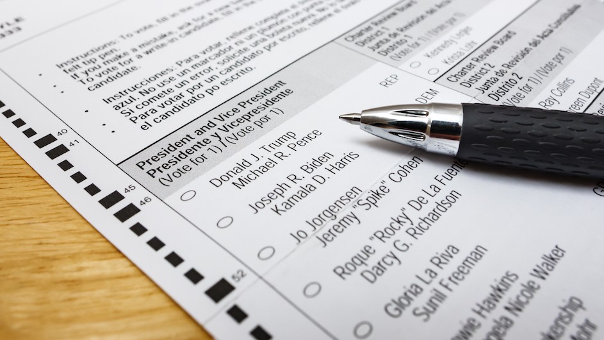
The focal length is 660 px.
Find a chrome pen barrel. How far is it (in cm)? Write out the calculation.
Pixel: (417, 125)
Opposite edges: (360, 120), (460, 130)
Apparent size = √((460 − 360)² + (130 − 120)²) = 100 px
Real size ≈ 2.0 cm
Distance from the camera = focal length × real size / apparent size = 660 × 2.0 / 100 = 13.2 cm
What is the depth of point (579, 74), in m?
0.16
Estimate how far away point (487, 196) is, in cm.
12.9
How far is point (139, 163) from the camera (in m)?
0.14
